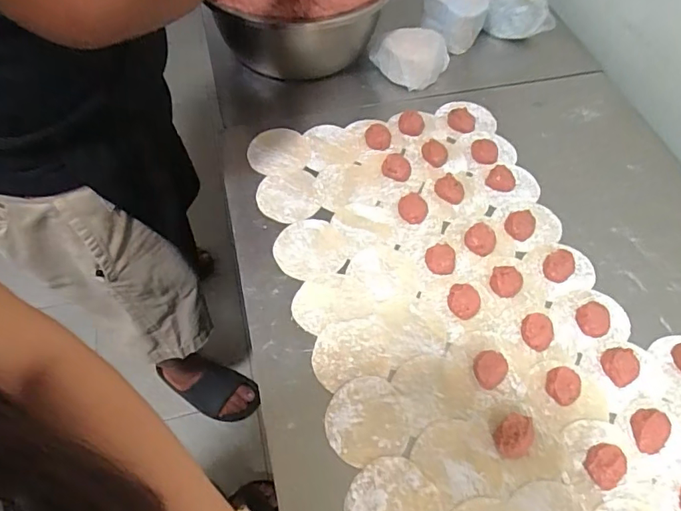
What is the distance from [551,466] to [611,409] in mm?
88

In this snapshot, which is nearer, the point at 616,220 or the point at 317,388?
the point at 317,388

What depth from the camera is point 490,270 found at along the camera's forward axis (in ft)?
1.87

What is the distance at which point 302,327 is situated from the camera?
0.53 m

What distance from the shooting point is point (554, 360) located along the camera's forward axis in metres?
0.52

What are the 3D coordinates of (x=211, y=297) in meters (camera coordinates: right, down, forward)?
(-0.366, 0.118, 1.427)

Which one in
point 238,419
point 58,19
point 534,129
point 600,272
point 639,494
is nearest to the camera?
point 58,19

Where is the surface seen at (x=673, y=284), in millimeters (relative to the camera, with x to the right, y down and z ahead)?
(377, 33, 571)

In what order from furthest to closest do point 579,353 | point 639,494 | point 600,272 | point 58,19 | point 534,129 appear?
point 534,129 > point 600,272 > point 579,353 > point 639,494 > point 58,19

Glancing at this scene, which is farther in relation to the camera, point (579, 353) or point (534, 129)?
point (534, 129)

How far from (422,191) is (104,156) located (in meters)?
0.40

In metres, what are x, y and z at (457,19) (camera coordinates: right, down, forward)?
(0.176, -0.353, 0.750)

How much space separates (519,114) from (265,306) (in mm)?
453

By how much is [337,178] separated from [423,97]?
20.8 cm

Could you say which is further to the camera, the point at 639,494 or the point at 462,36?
the point at 462,36

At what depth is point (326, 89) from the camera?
27.92 inches

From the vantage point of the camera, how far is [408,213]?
60.9 centimetres

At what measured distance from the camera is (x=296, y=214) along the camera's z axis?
0.61 m

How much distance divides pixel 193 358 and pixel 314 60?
0.77 m

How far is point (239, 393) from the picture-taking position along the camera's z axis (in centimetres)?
123.2

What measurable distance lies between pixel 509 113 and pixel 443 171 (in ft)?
0.51

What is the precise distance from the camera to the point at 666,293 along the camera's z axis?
22.25 inches

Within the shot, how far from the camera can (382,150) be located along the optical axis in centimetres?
66.0
